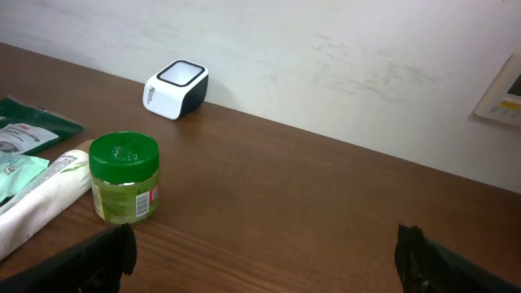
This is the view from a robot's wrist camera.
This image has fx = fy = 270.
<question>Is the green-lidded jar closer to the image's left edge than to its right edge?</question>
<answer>Yes.</answer>
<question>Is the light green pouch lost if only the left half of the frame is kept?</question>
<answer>No.</answer>
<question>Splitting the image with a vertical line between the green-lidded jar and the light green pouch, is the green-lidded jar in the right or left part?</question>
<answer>Right.</answer>
